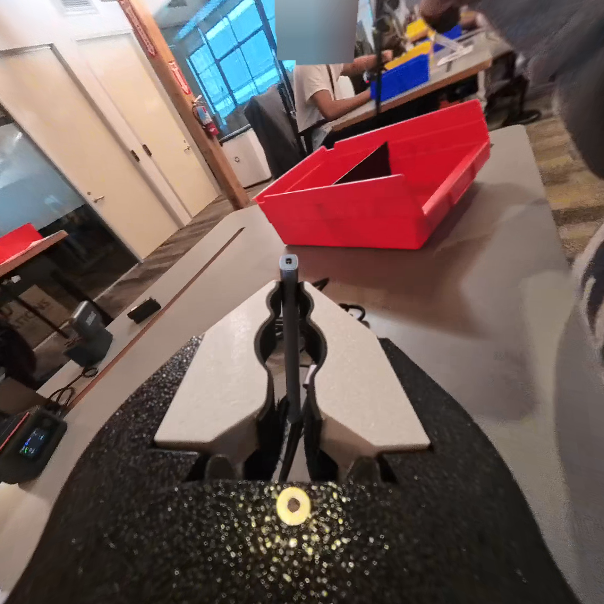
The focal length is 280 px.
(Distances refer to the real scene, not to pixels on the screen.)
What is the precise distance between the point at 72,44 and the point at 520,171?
511.2 centimetres

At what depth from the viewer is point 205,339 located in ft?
0.30

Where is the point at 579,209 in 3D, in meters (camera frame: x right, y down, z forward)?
(1.258, -0.416, 1.352)

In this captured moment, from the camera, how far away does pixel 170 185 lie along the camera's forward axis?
439.8 centimetres

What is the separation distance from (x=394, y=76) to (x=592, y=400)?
1.81m

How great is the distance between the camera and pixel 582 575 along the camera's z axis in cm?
12.9

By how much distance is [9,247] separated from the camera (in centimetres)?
145.0

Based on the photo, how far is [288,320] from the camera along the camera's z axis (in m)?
0.15

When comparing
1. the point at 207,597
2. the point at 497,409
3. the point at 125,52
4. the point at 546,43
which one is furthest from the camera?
the point at 125,52

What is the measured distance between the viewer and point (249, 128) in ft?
13.78

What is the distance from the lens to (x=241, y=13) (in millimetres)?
4673

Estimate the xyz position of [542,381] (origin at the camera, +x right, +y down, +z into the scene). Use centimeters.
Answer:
(16.4, 5.5, 19.8)

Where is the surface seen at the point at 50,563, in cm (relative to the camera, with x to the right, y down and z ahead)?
(-4.1, 4.3, 4.2)

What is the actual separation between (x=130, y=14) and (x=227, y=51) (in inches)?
101.98

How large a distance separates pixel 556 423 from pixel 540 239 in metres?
0.20

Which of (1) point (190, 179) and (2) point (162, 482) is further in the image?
(1) point (190, 179)

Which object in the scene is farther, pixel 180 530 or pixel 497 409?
pixel 497 409

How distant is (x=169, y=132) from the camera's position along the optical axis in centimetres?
443.8

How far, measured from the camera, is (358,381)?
7.9 centimetres

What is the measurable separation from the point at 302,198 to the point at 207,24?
6.21 meters

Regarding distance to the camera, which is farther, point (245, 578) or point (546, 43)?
point (546, 43)

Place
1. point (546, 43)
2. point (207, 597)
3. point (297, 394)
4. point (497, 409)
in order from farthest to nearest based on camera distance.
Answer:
1. point (546, 43)
2. point (497, 409)
3. point (297, 394)
4. point (207, 597)

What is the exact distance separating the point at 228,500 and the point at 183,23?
21.170 ft
